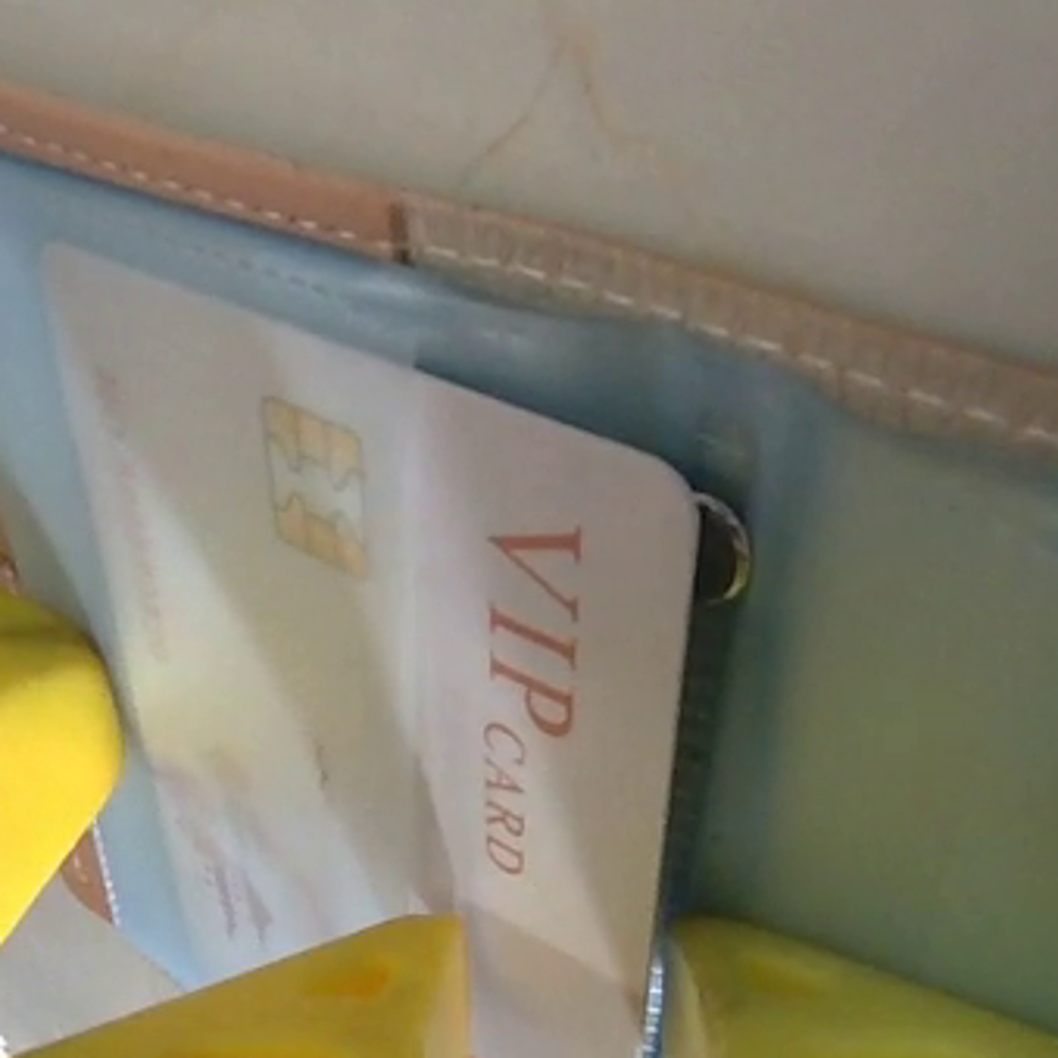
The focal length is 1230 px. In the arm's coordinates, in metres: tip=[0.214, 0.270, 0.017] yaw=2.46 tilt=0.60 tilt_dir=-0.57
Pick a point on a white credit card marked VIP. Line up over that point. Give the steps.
White credit card marked VIP: pixel (407, 631)
Where the gripper would land: (573, 975)
Error right in the image ~ -0.015 m
Error up in the image ~ 0.025 m
Image right, in the arm's axes = (cos(yaw), sin(yaw)) = (cos(2.46), sin(2.46)) = (-0.777, 0.630)
Image up, in the arm's axes = (-sin(yaw), cos(yaw)) = (-0.630, -0.777)
Move = error right * image right + error up * image up = -0.015 * (-0.777, 0.630) + 0.025 * (-0.630, -0.777) = (-0.004, -0.029) m
Target = tip + move = (0.214, 0.270) + (-0.004, -0.029) = (0.210, 0.241) m
Distance to move = sqrt((-0.004)**2 + (-0.029)**2) = 0.029 m
Lined up before moving (within 0.02 m)? 0.029 >= 0.02, so no
